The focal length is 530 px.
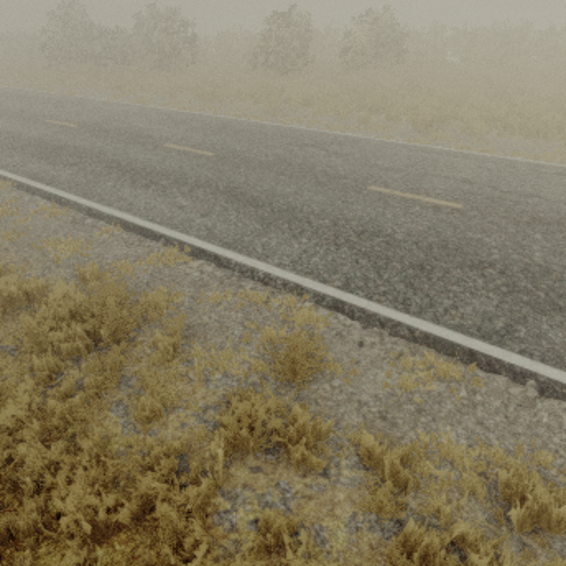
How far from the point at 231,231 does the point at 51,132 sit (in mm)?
9210

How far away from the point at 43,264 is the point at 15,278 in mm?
1251

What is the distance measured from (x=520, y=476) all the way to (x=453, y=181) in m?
7.23

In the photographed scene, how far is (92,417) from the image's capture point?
5698 mm

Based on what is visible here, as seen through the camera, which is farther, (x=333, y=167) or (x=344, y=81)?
(x=344, y=81)

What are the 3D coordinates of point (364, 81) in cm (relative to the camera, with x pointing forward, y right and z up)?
(1975, 290, 751)

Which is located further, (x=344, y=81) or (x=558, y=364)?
(x=344, y=81)

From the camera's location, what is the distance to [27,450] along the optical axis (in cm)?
499

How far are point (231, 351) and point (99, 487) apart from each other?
93.8 inches

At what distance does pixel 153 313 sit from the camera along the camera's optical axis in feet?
23.3

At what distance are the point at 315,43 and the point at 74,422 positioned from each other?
24.9m

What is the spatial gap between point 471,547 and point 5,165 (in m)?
12.8

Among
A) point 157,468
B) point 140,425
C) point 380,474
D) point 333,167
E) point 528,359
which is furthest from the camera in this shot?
point 333,167

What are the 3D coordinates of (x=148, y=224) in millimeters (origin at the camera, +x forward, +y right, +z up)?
(9544, -2532, 1104)

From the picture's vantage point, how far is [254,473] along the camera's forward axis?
521 centimetres

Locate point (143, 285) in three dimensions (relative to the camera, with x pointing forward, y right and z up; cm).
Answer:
(800, -219, -3)

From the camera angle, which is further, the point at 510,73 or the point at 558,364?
the point at 510,73

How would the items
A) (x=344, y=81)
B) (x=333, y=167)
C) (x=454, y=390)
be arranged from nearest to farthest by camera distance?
(x=454, y=390) < (x=333, y=167) < (x=344, y=81)

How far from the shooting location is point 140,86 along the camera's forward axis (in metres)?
21.2

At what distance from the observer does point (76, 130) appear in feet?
49.4

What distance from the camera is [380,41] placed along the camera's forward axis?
73.6ft

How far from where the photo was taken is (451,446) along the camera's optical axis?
539 centimetres

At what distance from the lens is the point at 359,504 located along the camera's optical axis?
15.8 ft
